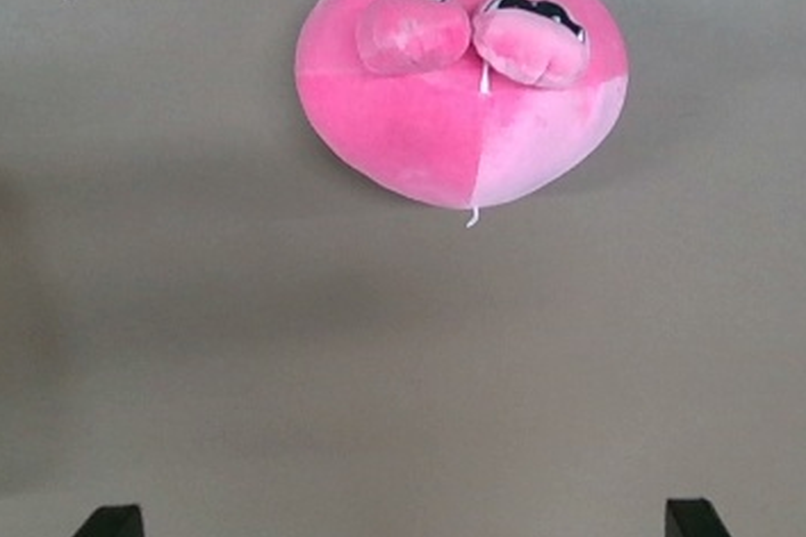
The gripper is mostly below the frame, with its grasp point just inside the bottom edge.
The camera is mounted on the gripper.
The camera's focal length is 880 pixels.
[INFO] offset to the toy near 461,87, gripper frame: Right: 1.1 centimetres, then up: 8.0 centimetres, then forward: 28.0 centimetres.
